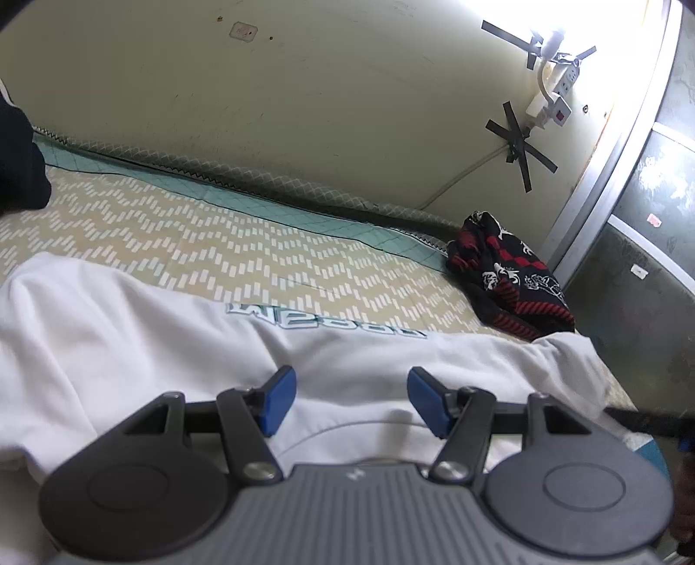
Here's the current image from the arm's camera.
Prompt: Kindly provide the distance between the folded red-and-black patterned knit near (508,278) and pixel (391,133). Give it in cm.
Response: The direct distance between the folded red-and-black patterned knit near (508,278) and pixel (391,133) works out to 30.0 centimetres.

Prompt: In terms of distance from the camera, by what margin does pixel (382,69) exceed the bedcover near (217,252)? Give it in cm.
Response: The extra depth of pixel (382,69) over the bedcover near (217,252) is 13.8 centimetres.

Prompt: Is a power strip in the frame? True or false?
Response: True.

